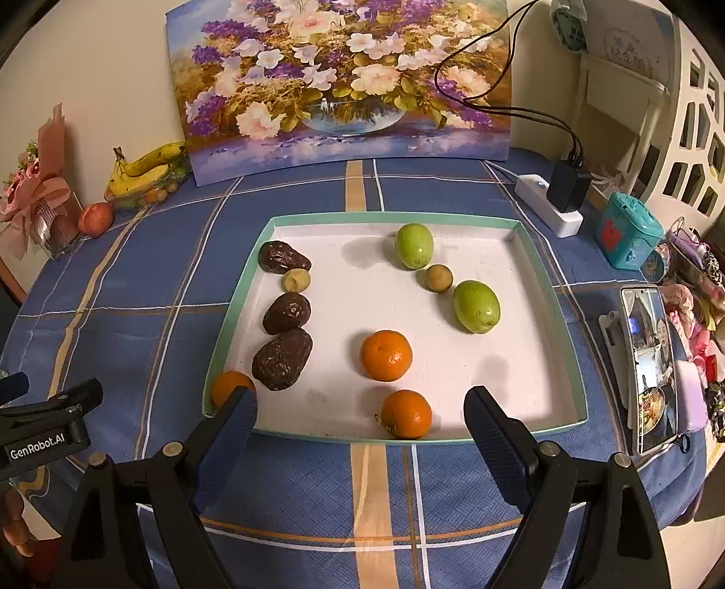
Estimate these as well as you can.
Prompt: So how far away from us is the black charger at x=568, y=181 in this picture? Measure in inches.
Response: 11 inches

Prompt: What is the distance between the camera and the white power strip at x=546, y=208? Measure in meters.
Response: 0.33 meters

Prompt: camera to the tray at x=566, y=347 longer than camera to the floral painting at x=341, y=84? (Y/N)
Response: N

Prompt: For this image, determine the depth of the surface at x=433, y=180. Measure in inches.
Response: 16 inches

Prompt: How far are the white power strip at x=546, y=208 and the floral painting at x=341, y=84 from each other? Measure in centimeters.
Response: 36 centimeters

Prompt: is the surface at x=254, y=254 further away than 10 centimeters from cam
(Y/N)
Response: Y

